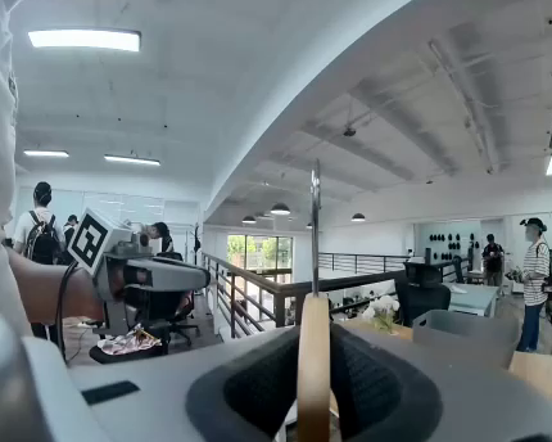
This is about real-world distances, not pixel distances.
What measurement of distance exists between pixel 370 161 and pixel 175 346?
536.8 centimetres

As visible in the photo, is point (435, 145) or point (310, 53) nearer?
point (310, 53)

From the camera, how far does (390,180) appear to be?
229.44 inches

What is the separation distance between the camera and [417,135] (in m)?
3.157

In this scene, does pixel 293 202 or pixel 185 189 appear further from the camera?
pixel 293 202

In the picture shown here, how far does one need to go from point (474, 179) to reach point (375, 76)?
476.8 cm

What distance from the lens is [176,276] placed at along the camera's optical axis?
0.746ft

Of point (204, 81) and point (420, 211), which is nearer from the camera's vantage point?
point (204, 81)

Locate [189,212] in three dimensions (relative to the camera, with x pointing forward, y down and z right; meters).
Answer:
(5.265, -0.239, -2.366)

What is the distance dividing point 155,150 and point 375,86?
530.4 centimetres

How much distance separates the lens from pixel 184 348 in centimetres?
202.8

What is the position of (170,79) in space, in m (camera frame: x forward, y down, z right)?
(2.615, -2.203, -1.749)

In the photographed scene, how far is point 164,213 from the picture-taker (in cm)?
502.8

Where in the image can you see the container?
[470,333]

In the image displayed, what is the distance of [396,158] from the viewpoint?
447.3 centimetres

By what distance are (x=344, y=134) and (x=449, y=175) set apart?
460.4cm

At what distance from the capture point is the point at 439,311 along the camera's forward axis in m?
0.585

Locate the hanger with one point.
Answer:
(312, 422)

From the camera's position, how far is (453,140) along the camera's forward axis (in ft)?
9.618
